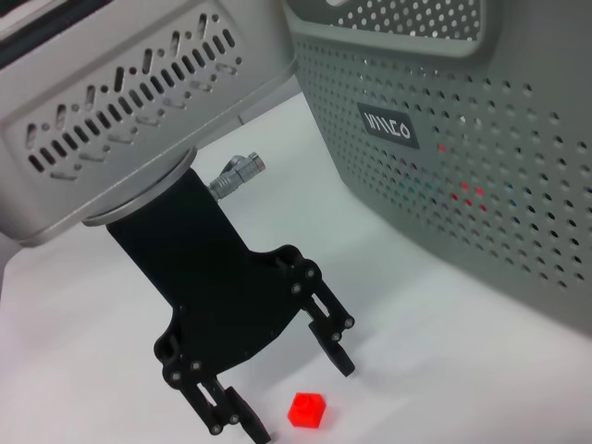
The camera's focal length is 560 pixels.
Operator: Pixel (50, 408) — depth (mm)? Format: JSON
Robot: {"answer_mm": 402}
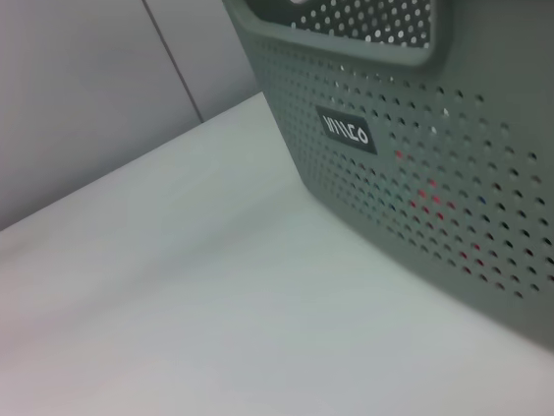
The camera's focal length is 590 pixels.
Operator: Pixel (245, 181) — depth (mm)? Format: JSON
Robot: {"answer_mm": 547}
